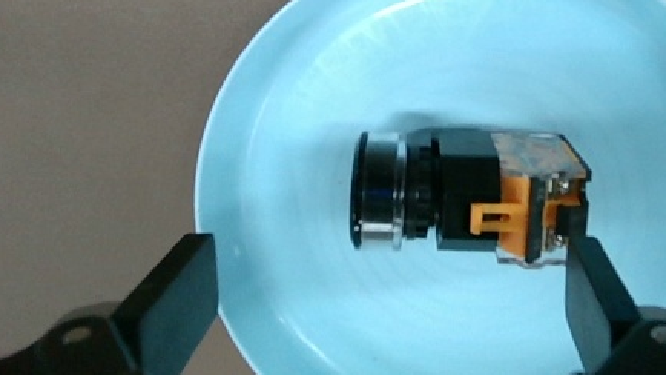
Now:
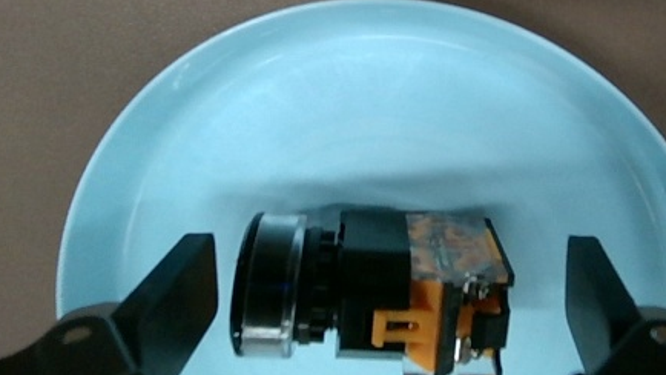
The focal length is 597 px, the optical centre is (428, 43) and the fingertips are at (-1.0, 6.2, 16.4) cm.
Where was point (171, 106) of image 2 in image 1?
[279, 51]
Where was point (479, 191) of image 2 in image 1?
[556, 111]
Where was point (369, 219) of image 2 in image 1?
[459, 133]
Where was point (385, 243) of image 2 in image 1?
[475, 150]
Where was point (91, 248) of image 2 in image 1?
[218, 174]
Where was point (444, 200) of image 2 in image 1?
[523, 120]
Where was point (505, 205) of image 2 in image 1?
[579, 123]
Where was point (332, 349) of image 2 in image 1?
[434, 243]
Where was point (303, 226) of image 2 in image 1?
[404, 140]
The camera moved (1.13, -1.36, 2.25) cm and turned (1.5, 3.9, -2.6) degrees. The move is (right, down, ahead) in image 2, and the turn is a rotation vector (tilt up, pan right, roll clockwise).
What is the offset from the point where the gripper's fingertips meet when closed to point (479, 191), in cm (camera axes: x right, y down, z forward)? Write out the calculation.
Same point in image 1: (556, 111)
Lens distortion: small
Without the rotation = (556, 111) rotated by (-1.5, -3.9, 2.6) degrees = (511, 131)
Disparity in y = 131 - 191 = -60 px
Pixels from centre = 131 - 43 = 88 px
Depth = (focal length * move down - pixels from centre * move ahead) / disparity = (597 * (-1.36) - 88 * 2.25) / (-60) = (-811.92 - 198) / (-60) = -1009.92 / (-60) = 16.8 cm
Right of the camera = (x - centre x) * depth / focal length = (479 - 428) * 16.8 / 597 = 1.4 cm
Down from the camera = (y - centre y) * depth / focal length = (191 - 43) * 16.8 / 597 = 4.2 cm
Offset = (right, down, depth) - fingertips = (1.4, 4.2, 16.8) - (-1.0, 6.2, 16.4) = (2.4, -2.0, 0.4) cm
Would the fingertips close on that exact spot? no
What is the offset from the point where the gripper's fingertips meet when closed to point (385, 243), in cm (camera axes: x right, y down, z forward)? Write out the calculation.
Same point in image 1: (475, 150)
Lens distortion: small
Without the rotation = (475, 150) rotated by (-1.5, -3.9, 2.6) degrees = (429, 167)
Disparity in y = 167 - 243 = -76 px
Pixels from centre = 167 - 43 = 124 px
Depth = (focal length * move down - pixels from centre * move ahead) / disparity = (597 * (-1.36) - 124 * 2.25) / (-76) = (-811.92 - 279) / (-76) = -1090.92 / (-76) = 14.4 cm
Right of the camera = (x - centre x) * depth / focal length = (385 - 428) * 14.4 / 597 = -1.0 cm
Down from the camera = (y - centre y) * depth / focal length = (243 - 43) * 14.4 / 597 = 4.8 cm
Offset = (right, down, depth) - fingertips = (-1.0, 4.8, 14.4) - (-1.0, 6.2, 16.4) = (0.0, -1.4, -2.0) cm
Would the fingertips close on that exact spot? maybe
